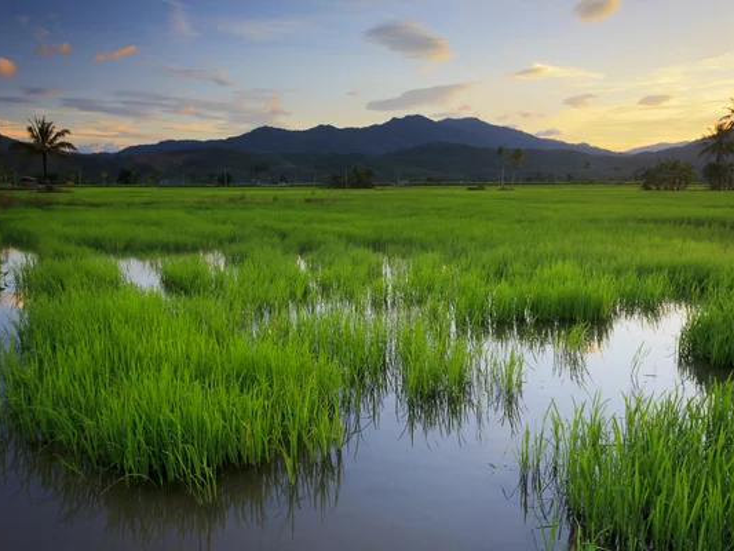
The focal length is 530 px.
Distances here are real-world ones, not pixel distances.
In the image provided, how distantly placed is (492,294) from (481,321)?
0.76 metres

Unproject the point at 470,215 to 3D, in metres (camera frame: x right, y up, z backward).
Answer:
(4.36, 2.53, -22.45)

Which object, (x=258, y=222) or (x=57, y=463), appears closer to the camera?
(x=57, y=463)

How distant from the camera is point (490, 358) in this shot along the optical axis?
5.29 m

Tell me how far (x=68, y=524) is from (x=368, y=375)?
102 inches

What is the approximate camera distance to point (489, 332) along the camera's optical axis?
640 centimetres

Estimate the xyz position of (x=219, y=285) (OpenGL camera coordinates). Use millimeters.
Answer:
(-2290, -161, -8170)

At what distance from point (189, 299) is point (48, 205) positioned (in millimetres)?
24665

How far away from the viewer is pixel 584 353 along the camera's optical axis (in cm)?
573

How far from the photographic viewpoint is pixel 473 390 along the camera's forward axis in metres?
4.54

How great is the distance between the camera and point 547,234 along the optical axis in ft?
48.2

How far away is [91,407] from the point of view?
3.45m

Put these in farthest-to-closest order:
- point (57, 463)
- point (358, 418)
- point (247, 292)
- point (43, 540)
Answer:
1. point (247, 292)
2. point (358, 418)
3. point (57, 463)
4. point (43, 540)

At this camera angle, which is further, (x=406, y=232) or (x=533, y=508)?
(x=406, y=232)

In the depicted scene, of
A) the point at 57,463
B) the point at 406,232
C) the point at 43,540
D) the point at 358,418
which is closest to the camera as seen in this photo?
the point at 43,540

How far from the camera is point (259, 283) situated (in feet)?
26.1

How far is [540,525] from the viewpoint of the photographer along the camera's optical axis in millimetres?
2787

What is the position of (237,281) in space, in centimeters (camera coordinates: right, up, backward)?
(-194, -9, -788)

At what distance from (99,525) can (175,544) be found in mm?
459

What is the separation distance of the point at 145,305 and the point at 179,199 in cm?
3150

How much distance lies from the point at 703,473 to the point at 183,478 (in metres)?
2.69

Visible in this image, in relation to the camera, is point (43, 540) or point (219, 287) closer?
point (43, 540)

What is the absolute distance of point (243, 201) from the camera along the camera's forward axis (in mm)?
33302
